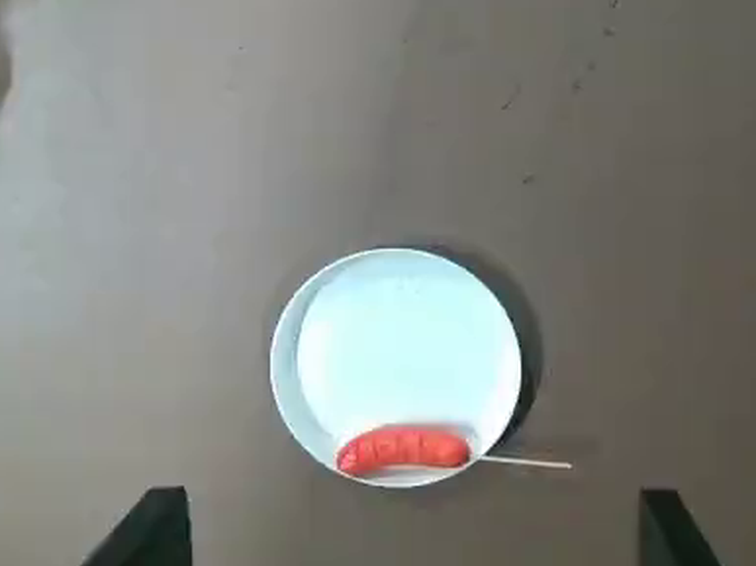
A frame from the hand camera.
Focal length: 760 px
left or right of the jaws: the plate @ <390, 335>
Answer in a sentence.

To reach the plate @ <390, 335>, the hand has to go left.

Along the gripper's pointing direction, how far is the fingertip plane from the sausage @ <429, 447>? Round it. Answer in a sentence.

For the fingertips to be even with the sausage @ <429, 447>, the arm must advance 15in.

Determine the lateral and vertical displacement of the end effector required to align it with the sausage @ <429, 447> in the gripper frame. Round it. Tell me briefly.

The gripper should go 1in to the left and 6in down.

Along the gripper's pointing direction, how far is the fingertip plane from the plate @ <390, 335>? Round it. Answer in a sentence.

Looking down the gripper's axis, the fingertips are behind the plate @ <390, 335> by 16in.

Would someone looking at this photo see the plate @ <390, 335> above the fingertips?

Yes.

